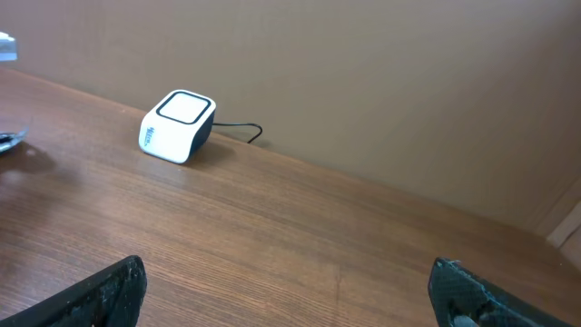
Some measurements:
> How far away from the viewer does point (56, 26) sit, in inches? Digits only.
24.0
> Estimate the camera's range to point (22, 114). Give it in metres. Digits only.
0.488
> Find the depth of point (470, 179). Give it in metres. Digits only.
0.620
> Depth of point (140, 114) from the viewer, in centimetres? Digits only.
61.5
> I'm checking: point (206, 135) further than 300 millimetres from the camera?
Yes.
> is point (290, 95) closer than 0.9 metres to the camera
Yes.
